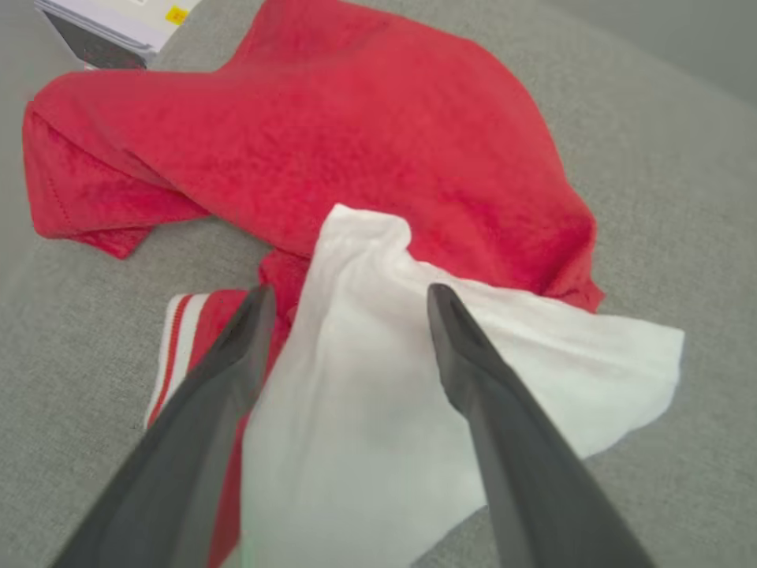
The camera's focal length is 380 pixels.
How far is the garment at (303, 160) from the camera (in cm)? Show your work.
True size ≈ 20.9 cm
Edge pixels: (26, 175), (555, 148)
Size in pixels = sqrt((555 - 26)^2 + (175 - 148)^2) = 530 px
Distance = focal length * true size / size in pixels = 380 * 20.9 / 530 = 15.0 cm
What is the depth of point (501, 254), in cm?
15.2
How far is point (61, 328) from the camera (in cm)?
17.0
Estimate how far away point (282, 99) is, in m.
0.139
